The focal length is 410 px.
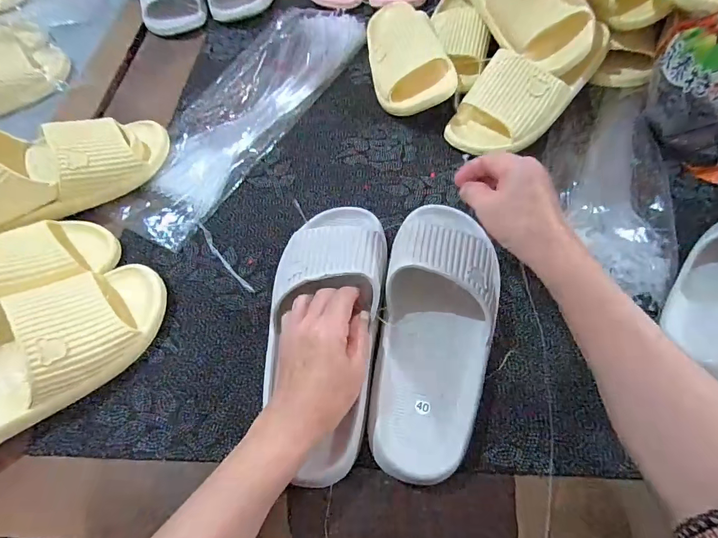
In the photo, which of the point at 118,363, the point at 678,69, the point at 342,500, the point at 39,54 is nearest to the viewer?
the point at 342,500

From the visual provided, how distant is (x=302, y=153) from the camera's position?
21.23 inches

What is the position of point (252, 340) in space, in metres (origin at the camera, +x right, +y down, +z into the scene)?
(-0.106, 0.071, 0.407)

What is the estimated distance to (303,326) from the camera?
32.9 centimetres

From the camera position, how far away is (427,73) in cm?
53.7

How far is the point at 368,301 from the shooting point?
368 mm

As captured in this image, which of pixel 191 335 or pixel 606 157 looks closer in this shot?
pixel 191 335

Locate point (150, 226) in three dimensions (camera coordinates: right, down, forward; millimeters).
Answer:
(-246, -50, 479)

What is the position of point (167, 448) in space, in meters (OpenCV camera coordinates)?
(-0.168, 0.157, 0.356)

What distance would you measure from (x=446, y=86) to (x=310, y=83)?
7.90 inches

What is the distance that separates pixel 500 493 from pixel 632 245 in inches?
10.94

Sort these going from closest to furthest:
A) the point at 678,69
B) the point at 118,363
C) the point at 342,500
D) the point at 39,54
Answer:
1. the point at 342,500
2. the point at 118,363
3. the point at 678,69
4. the point at 39,54

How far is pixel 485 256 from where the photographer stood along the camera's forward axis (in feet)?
1.302

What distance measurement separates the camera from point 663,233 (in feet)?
1.432

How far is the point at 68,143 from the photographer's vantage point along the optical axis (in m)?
0.453

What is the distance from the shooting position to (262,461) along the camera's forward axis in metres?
0.283

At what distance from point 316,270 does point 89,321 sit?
211 mm

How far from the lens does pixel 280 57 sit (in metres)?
0.611

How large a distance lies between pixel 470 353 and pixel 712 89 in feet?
1.283

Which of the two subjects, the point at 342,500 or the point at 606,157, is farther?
the point at 606,157

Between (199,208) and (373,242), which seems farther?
(199,208)

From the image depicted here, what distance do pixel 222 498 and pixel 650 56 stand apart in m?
0.711

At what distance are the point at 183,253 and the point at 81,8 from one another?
0.613 metres
